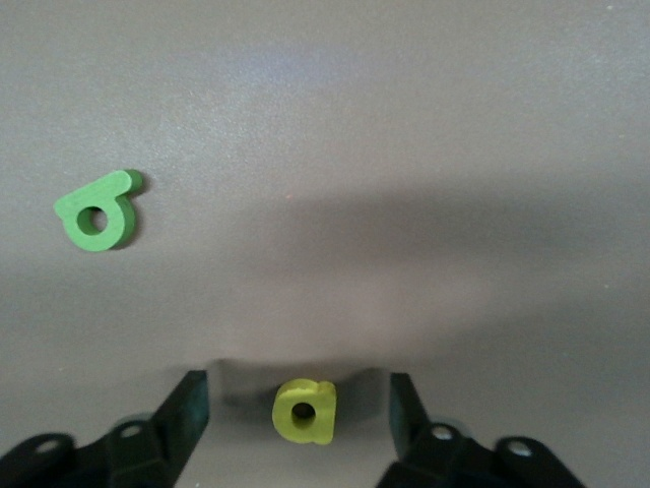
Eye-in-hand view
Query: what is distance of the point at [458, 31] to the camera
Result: approx. 14 cm
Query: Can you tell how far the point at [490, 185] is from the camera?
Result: approx. 15 cm
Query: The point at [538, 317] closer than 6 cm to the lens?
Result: no
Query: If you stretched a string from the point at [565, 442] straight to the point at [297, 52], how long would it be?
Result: approx. 19 cm
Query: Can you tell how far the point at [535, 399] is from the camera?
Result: approx. 16 cm
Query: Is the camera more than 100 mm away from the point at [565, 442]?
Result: yes
